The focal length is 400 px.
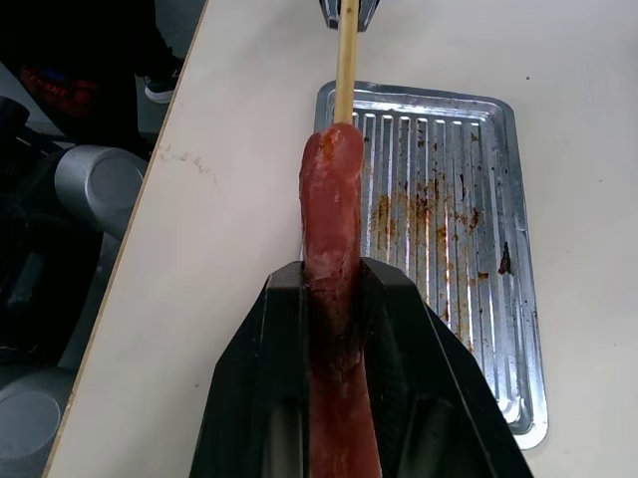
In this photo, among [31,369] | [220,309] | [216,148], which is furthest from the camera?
[31,369]

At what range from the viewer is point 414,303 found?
73 mm

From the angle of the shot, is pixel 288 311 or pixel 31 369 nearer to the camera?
pixel 288 311

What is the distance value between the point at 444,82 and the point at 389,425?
0.278 metres

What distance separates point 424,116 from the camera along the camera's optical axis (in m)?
0.272

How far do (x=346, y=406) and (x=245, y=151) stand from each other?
0.686 ft

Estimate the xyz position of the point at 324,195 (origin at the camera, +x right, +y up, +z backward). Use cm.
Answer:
(0.3, 1.0, -9.1)

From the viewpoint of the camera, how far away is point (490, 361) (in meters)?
0.217

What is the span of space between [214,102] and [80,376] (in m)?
0.195

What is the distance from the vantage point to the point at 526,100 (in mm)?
281

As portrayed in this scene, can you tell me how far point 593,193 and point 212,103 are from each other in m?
0.267

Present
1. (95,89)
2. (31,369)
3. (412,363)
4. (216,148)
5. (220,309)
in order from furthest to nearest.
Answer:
(95,89)
(31,369)
(216,148)
(220,309)
(412,363)

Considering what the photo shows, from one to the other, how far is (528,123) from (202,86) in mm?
235

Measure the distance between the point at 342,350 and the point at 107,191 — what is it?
0.379 meters

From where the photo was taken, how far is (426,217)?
0.815ft

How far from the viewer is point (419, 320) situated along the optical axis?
0.069m

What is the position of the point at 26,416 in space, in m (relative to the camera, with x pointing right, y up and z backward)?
(-0.239, -0.151, -0.330)

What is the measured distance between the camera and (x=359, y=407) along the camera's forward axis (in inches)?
3.53

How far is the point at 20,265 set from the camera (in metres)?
0.363

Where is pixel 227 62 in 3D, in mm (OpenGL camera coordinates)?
(-62, 133, -295)

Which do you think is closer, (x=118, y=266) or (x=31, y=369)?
(x=118, y=266)

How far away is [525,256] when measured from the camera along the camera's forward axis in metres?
0.235

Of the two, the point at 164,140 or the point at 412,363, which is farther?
the point at 164,140
